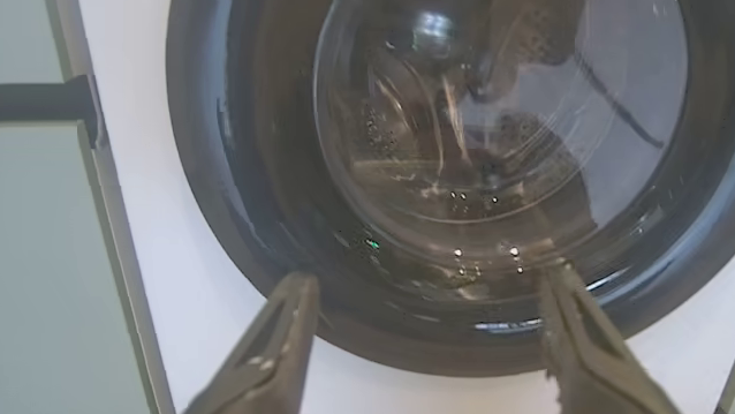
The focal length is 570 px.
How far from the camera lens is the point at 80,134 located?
1.467ft

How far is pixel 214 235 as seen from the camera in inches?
17.69

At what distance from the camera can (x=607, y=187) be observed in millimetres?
479

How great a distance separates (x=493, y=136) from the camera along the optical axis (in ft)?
1.57

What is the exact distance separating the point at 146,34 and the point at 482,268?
1.044 ft

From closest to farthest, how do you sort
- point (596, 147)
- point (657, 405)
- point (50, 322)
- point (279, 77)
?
1. point (657, 405)
2. point (279, 77)
3. point (596, 147)
4. point (50, 322)

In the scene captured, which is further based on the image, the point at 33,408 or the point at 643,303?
the point at 33,408

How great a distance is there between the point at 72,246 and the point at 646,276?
0.49 meters

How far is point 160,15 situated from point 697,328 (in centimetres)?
57.4

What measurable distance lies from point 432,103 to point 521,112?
77mm

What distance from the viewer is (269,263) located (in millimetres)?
463

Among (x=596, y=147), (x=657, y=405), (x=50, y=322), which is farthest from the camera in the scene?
(x=50, y=322)

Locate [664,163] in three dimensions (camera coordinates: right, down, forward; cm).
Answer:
(25.3, -3.8, 45.7)

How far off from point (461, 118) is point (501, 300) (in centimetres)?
16.5

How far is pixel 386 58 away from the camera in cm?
43.7

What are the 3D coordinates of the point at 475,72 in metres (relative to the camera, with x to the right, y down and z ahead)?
(0.087, -0.109, 0.452)

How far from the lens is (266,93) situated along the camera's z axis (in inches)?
16.42

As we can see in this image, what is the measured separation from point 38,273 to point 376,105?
312 millimetres

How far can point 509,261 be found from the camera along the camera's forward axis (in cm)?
49.7

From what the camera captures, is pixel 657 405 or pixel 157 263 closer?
pixel 657 405

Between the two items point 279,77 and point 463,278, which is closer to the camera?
point 279,77

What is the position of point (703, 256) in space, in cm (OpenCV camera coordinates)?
(29.7, 4.4, 46.8)

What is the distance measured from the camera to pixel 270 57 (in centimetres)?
40.6
